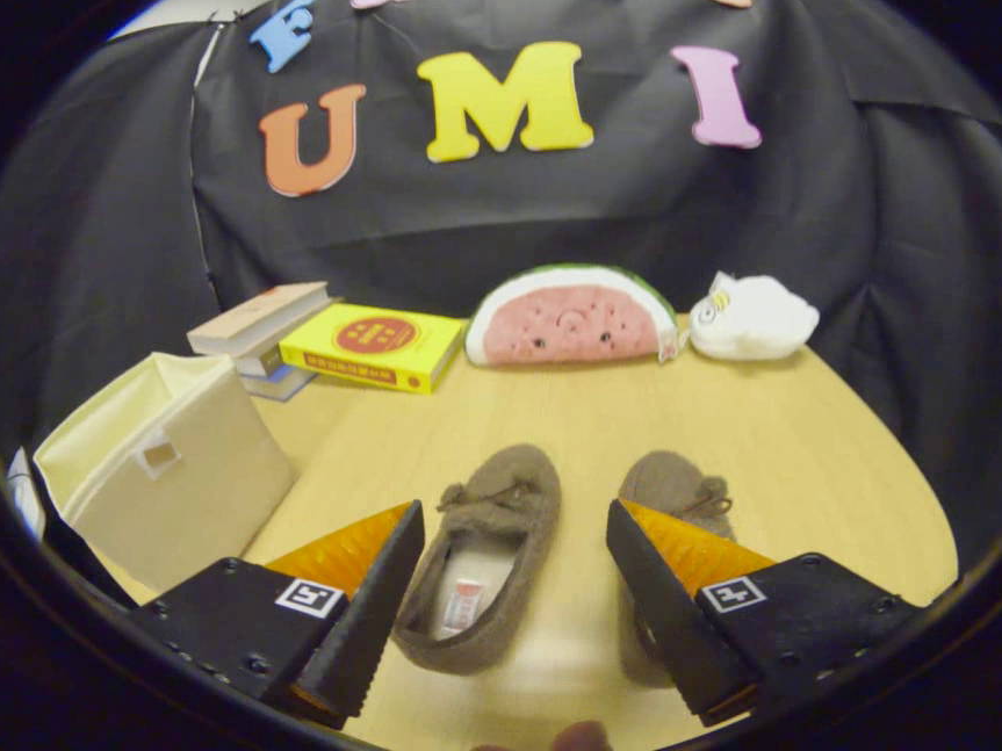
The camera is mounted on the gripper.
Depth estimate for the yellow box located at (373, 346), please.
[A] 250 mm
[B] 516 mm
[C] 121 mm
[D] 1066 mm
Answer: B
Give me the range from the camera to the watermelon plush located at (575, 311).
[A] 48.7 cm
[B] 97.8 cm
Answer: A
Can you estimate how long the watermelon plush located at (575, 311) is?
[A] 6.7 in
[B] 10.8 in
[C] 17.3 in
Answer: B
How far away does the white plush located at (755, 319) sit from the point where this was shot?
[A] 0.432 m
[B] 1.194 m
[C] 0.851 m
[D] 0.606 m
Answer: A
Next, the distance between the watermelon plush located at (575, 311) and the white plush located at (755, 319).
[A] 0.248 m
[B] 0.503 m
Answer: A
